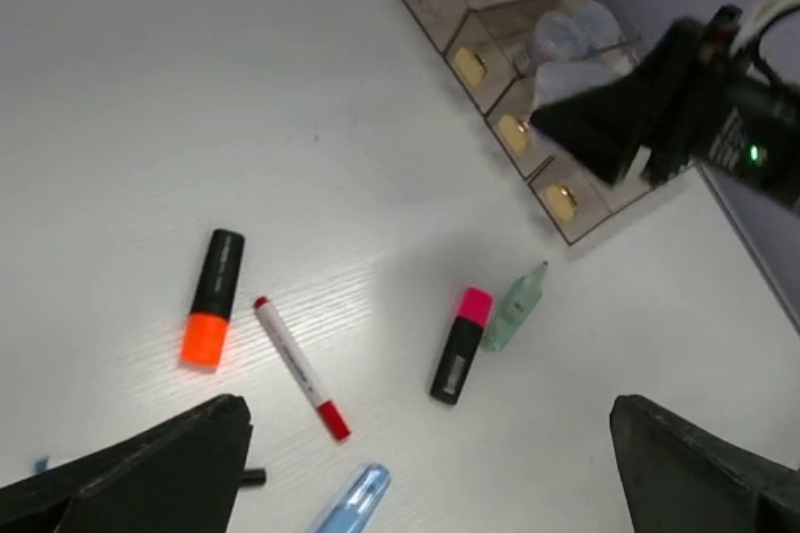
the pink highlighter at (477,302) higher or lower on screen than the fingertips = Higher
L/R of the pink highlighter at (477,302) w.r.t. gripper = Right
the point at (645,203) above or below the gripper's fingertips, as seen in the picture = Above
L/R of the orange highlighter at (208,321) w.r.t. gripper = Left
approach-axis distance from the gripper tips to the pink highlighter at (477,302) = 27.5 cm
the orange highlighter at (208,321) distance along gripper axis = 19.6 cm
